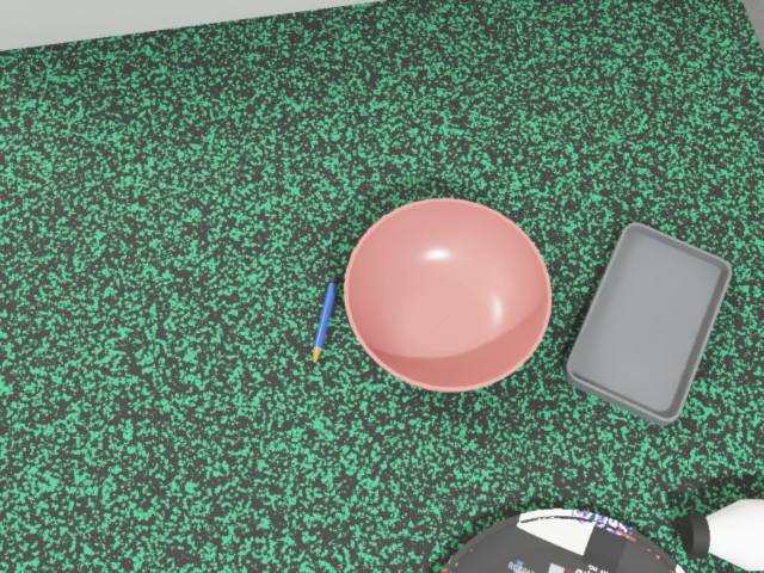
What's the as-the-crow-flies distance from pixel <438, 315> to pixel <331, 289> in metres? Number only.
0.096

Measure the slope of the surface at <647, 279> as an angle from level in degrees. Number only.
0

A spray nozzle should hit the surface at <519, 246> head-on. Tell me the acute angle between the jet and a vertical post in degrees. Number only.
72

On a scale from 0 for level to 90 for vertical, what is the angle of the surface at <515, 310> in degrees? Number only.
44

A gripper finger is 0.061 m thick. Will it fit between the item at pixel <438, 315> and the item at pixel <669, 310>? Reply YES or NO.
NO

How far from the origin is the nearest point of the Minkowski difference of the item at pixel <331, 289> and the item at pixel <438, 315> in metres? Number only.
0.030

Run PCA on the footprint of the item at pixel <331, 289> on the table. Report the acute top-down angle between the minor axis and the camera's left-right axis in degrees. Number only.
7

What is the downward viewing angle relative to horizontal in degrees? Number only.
68

